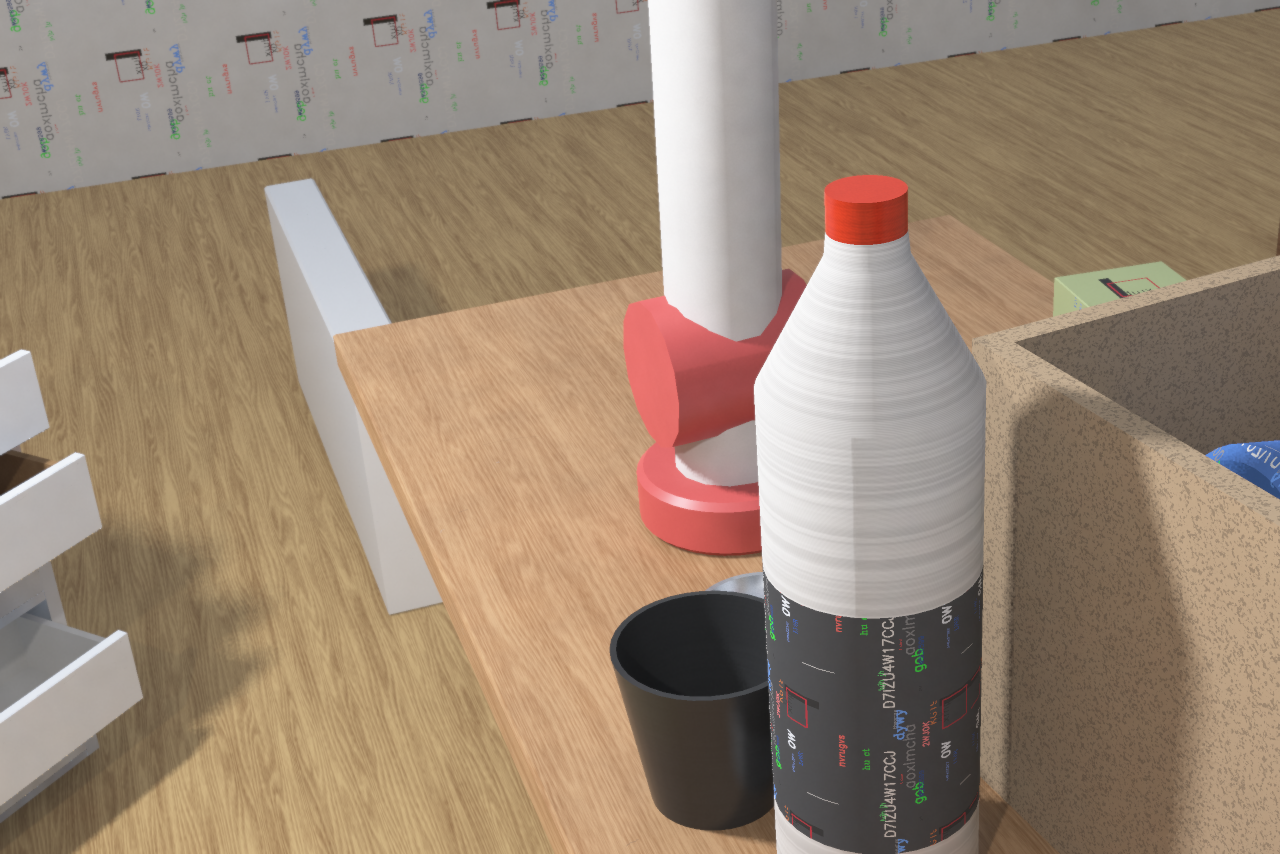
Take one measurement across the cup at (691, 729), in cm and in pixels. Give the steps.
Actual size ≈ 10.8 cm
Edges: (685, 593), (697, 828)
Apparent size = √((697 - 685)² + (828 - 593)²) = 235 px
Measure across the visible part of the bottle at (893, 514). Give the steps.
Actual size ≈ 8.5 cm
Edges: (760, 514), (983, 514)
Apparent size = 983 - 760 = 223 px
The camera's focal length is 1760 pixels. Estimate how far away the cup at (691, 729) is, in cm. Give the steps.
Distance from the camera = focal length × actual size / apparent size = 1760 × 10.8 / 235 = 80.9 cm
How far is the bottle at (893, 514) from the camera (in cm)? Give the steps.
Distance from the camera = focal length × actual size / apparent size = 1760 × 8.5 / 223 = 67.1 cm
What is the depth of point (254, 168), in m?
3.70
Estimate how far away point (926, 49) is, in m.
4.03
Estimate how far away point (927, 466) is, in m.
0.64
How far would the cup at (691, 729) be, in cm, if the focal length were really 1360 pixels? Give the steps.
Distance from the camera = focal length × actual size / apparent size = 1360 × 10.8 / 235 = 62.5 cm
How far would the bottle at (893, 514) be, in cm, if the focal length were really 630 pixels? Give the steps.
Distance from the camera = focal length × actual size / apparent size = 630 × 8.5 / 223 = 24.0 cm
